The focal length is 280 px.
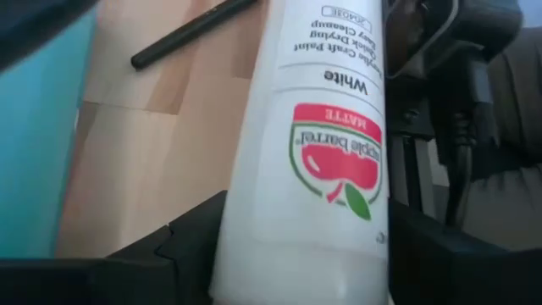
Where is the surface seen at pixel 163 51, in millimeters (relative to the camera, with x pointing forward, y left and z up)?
(128, 51, 49)

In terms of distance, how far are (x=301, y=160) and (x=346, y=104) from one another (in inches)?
0.84

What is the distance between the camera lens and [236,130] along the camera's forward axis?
0.397ft

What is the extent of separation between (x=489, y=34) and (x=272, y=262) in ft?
0.343

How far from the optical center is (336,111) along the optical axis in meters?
0.076

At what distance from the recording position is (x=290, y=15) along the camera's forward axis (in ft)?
0.296

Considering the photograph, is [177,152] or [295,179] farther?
[177,152]

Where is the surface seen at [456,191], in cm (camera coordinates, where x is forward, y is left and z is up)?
(10.4, -7.0, -1.4)

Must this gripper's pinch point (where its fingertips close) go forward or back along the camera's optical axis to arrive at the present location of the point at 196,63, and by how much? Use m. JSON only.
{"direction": "forward", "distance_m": 0.022}

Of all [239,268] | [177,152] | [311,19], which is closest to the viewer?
[239,268]

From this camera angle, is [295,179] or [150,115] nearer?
[295,179]

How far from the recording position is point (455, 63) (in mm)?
102

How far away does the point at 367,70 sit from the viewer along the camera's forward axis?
8.5 cm

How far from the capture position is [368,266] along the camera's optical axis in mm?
67

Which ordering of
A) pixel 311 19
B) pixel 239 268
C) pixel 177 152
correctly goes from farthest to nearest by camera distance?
pixel 177 152, pixel 311 19, pixel 239 268

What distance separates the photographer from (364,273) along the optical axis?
6.5cm

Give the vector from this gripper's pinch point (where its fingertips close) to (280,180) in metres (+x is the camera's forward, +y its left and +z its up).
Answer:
(-0.039, 0.008, 0.013)

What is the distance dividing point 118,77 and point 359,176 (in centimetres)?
11.4

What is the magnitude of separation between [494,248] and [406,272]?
24 millimetres

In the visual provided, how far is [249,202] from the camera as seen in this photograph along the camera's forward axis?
7.2 cm

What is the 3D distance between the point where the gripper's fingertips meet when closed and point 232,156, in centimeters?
3.3

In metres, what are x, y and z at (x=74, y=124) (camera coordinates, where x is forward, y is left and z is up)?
(0.110, 0.080, 0.013)

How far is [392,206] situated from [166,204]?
8.2cm

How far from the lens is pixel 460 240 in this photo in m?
0.068

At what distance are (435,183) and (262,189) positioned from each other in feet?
0.279

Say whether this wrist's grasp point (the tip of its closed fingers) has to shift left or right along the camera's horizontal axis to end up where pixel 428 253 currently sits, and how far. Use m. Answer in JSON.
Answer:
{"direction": "right", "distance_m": 0.029}

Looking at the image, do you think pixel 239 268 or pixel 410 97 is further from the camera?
pixel 410 97
